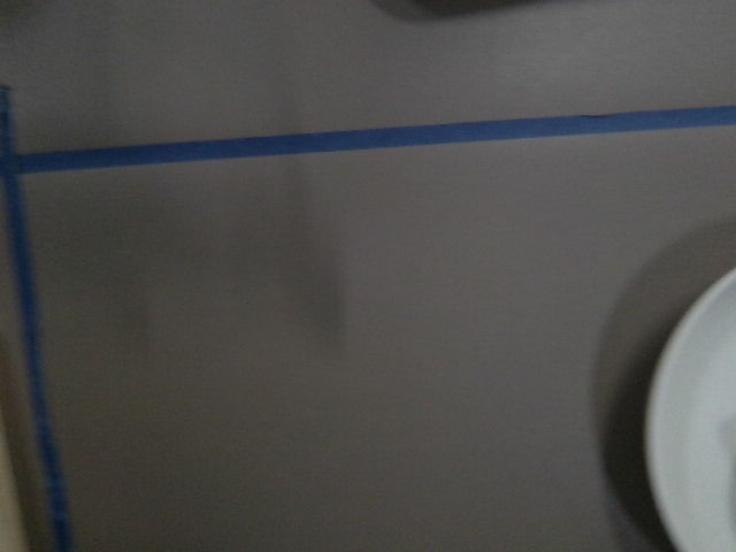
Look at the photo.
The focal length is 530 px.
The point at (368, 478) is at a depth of 28.0 cm.
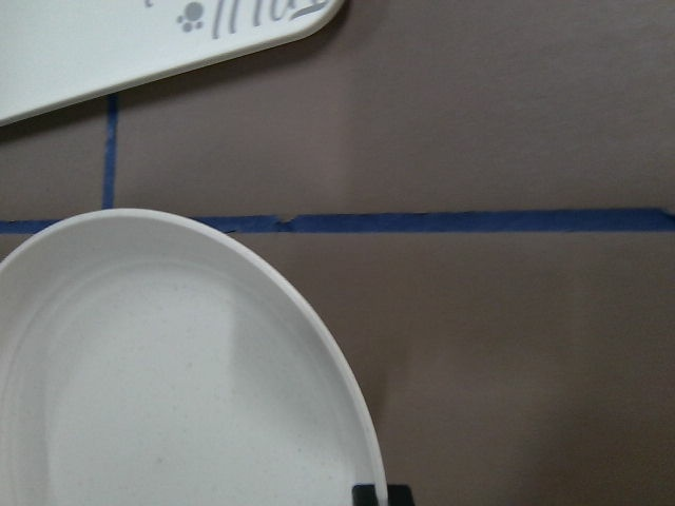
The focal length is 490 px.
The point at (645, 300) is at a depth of 20.0 cm.
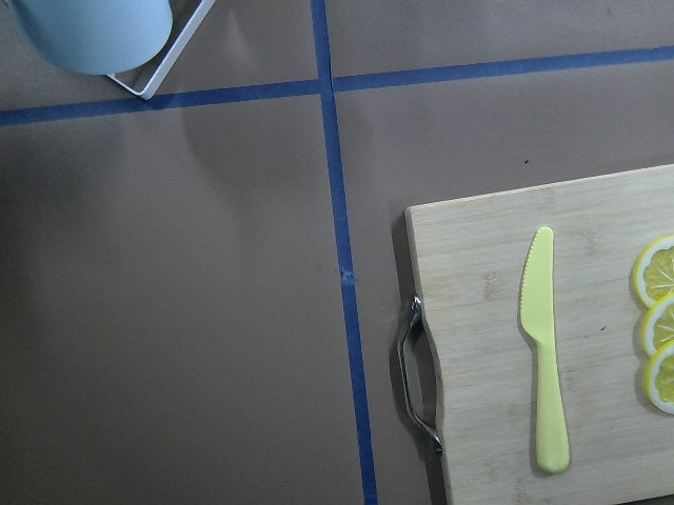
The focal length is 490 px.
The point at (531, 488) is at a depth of 35.3 cm.
